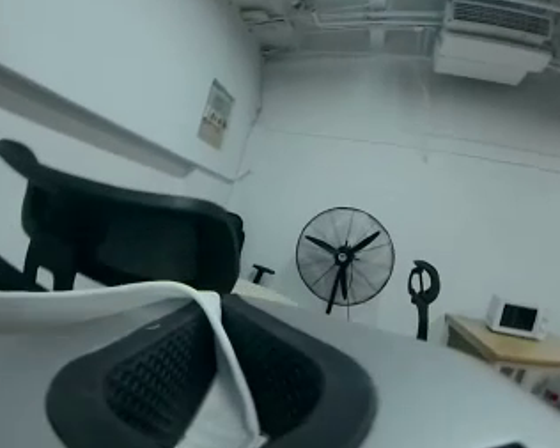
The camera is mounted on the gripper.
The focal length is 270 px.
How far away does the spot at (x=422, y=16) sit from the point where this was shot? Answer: About 1871 mm
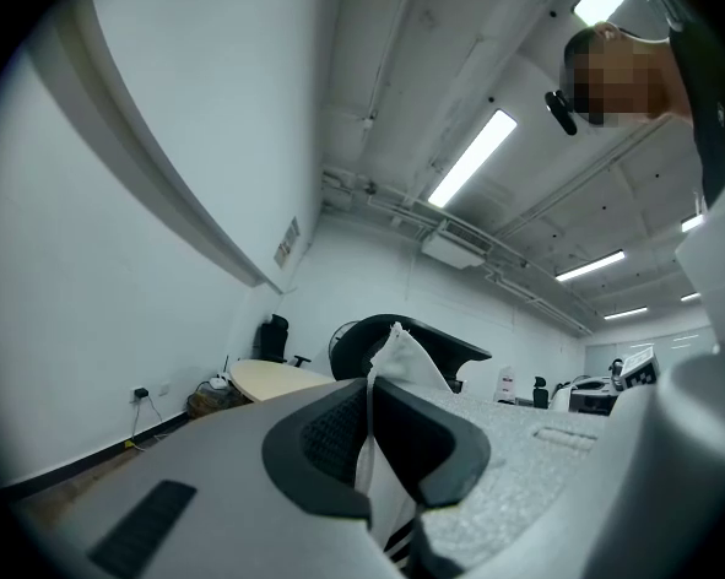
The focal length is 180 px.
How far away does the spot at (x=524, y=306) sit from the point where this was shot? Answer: About 3485 mm
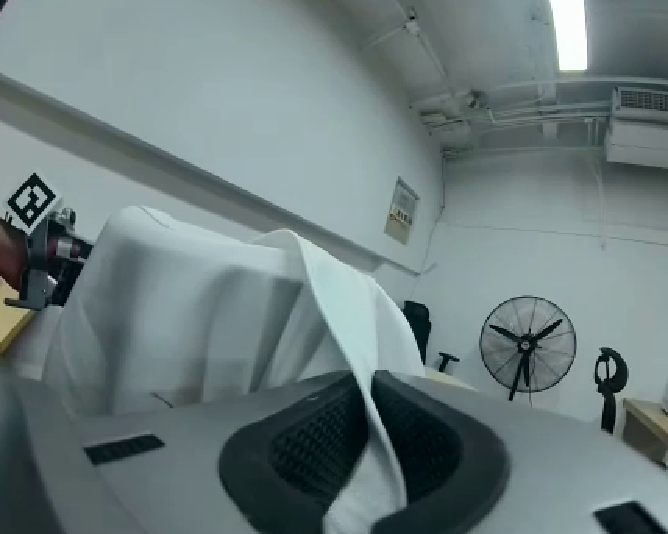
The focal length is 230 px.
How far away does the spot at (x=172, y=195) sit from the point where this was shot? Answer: About 1094 mm
